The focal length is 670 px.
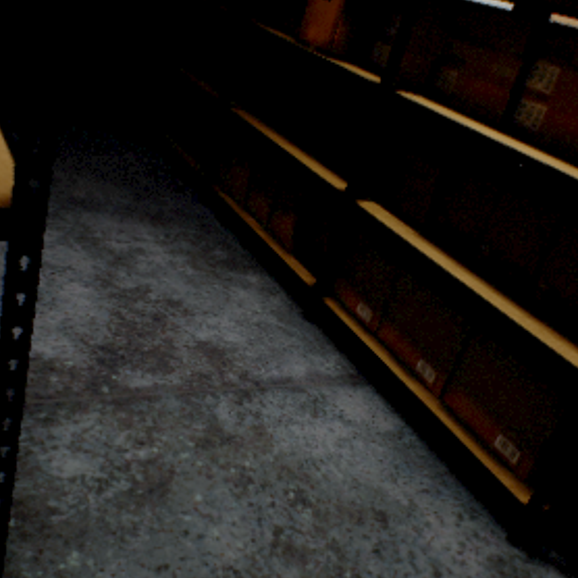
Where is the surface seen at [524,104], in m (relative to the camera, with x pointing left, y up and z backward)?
(-0.76, 0.59, -2.16)

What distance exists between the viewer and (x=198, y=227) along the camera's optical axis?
3324mm

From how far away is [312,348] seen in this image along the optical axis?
254cm

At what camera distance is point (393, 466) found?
2.01 m

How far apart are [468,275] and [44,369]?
134cm

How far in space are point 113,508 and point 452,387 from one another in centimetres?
115

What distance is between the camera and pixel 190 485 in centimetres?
170

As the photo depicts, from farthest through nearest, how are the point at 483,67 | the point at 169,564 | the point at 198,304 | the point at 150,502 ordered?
the point at 198,304 > the point at 483,67 > the point at 150,502 > the point at 169,564

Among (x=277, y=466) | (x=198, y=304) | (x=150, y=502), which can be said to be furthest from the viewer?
(x=198, y=304)

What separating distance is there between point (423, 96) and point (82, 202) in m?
1.67

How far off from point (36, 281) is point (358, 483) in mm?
1447

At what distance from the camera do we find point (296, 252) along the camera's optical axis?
10.0ft

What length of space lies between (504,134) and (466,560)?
4.24ft

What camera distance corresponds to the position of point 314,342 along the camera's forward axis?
259cm

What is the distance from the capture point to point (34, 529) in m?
1.45

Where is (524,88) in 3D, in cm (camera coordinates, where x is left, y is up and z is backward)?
(-76, 64, -217)

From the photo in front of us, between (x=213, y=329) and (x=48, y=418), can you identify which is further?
(x=213, y=329)

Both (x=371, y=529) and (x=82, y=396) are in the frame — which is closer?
(x=371, y=529)

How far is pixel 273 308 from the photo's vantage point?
108 inches

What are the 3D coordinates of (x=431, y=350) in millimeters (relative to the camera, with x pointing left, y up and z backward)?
(-485, -212, -2265)

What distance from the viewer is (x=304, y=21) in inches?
116

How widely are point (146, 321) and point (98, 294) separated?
0.75 ft

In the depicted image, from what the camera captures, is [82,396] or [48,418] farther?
[82,396]
